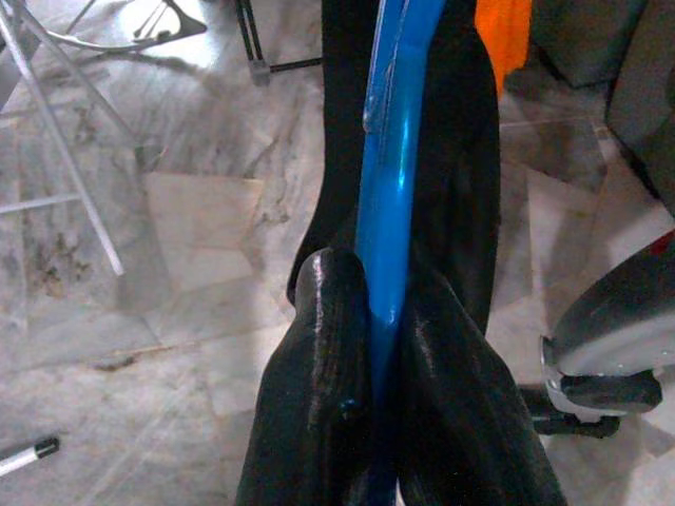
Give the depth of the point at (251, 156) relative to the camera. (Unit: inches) It's about 42.3 inches away.
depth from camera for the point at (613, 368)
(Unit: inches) About 15.2 inches from the camera.
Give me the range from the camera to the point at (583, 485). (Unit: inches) Maybe 26.0 inches.
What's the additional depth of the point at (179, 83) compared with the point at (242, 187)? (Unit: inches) Looks like 10.0 inches.
